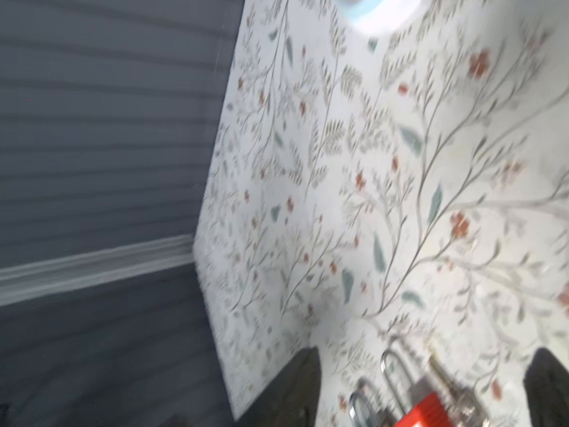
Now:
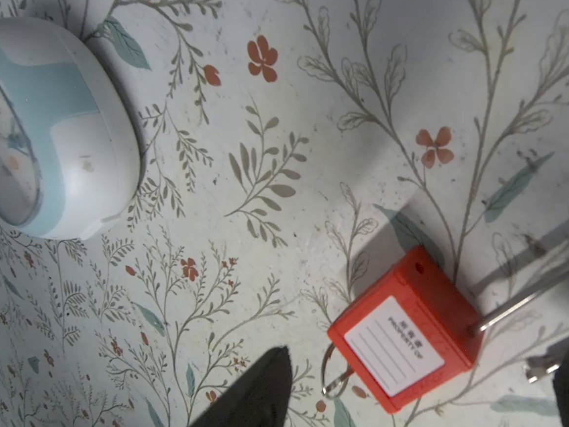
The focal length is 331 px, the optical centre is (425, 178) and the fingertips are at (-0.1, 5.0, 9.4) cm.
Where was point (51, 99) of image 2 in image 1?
out of view
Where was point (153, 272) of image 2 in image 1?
[430, 82]
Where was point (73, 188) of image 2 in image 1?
out of view
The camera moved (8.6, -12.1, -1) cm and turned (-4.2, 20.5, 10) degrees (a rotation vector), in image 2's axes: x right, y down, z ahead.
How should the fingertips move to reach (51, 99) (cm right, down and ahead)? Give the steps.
Match in image 1: out of view, so can't triangulate
Depth by eye ≈ 14.4 cm
Right of the camera ≈ -16.3 cm
Down from the camera ≈ -3.2 cm
From the fingertips = (right, down, depth) - fingertips = (-16.3, -3.2, 14.4) - (-0.1, 5.0, 9.4) = (-16.2, -8.2, 5.0) cm
Between the fingers? no
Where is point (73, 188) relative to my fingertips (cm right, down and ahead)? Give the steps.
Match in image 1: out of view, so can't triangulate
Depth by eye ≈ 15.2 cm
Right of the camera = (x - centre x) · depth / focal length = (73 - 425) · 15.2 / 331 = -16.2 cm
Down from the camera = (y - centre y) · depth / focal length = (188 - 178) · 15.2 / 331 = 0.5 cm
From the fingertips = (right, down, depth) - fingertips = (-16.2, 0.5, 15.2) - (-0.1, 5.0, 9.4) = (-16.1, -4.5, 5.8) cm
Between the fingers? no
